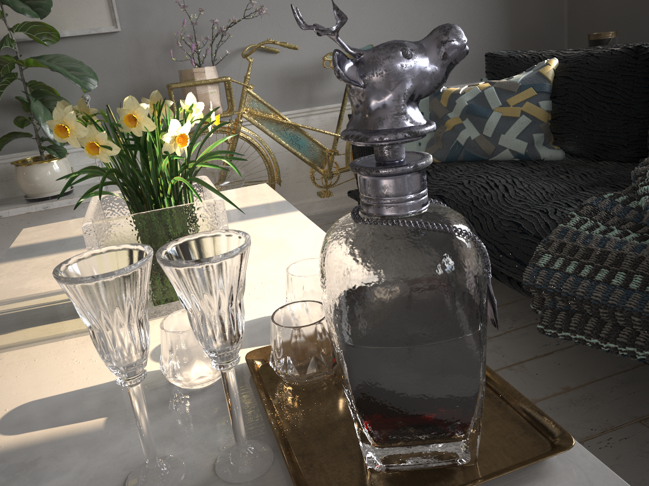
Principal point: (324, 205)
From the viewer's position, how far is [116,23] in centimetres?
266

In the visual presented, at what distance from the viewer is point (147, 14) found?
2716 millimetres

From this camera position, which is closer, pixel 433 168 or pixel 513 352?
pixel 513 352

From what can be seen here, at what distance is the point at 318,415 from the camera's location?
1.96 feet

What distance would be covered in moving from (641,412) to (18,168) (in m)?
2.47

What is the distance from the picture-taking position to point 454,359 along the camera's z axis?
46 cm

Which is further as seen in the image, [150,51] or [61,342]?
[150,51]

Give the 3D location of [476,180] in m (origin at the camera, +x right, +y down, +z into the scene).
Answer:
(0.51, -0.08, 1.89)

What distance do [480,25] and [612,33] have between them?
0.75 meters

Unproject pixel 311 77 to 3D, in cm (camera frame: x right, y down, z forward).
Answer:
(-7, -69, 303)

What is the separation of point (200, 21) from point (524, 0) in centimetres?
191

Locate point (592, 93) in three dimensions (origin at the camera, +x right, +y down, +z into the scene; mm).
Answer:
(907, -376, 1898)

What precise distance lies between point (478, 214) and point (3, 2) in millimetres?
1973

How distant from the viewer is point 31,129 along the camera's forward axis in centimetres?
267

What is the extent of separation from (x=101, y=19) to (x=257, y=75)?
0.79 m

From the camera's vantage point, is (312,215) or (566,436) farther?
(312,215)

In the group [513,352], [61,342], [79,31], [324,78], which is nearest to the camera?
[61,342]

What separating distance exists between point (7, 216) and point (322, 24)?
1.79 metres

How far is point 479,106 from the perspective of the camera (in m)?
2.09

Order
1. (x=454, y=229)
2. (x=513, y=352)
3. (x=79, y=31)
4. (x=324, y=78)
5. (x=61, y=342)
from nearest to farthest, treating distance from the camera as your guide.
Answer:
(x=454, y=229) < (x=61, y=342) < (x=513, y=352) < (x=79, y=31) < (x=324, y=78)

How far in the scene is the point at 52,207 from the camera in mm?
2488

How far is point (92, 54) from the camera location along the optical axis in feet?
8.79

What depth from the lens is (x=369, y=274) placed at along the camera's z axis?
44cm
